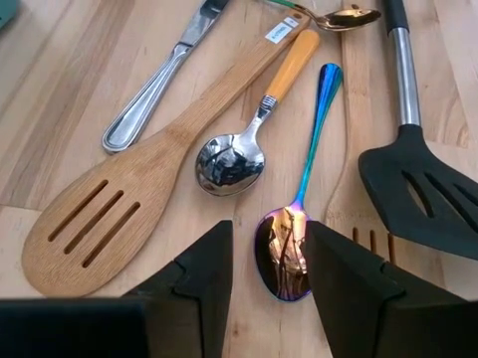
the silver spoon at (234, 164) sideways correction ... 1.5cm left
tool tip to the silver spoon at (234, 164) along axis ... 9.0cm
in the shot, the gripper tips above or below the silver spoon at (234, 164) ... below
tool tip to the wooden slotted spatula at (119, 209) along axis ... 6.9cm
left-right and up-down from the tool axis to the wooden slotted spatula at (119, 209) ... 8.0cm left, 2.2cm down
